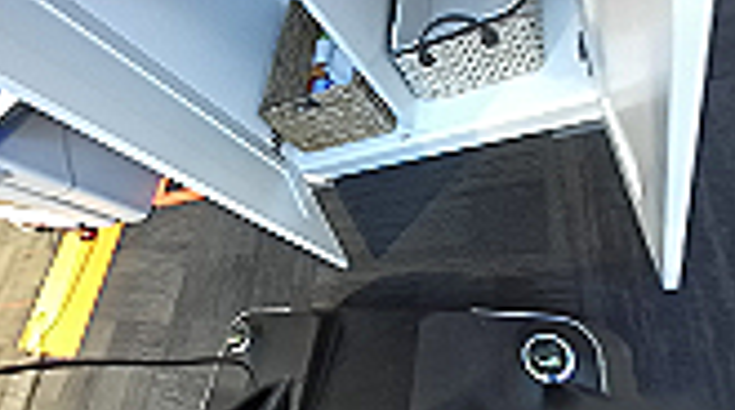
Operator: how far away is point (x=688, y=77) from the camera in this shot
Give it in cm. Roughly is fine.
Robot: The depth is 29 cm.
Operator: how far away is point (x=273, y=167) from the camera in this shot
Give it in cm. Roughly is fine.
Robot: The depth is 101 cm.
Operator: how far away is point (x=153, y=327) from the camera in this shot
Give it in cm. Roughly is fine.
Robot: The depth is 133 cm.
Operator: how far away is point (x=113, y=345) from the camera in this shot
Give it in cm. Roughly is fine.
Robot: The depth is 142 cm.
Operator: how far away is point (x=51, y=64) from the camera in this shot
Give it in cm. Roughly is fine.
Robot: The depth is 53 cm.
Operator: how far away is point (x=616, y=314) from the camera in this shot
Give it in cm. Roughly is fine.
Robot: The depth is 70 cm.
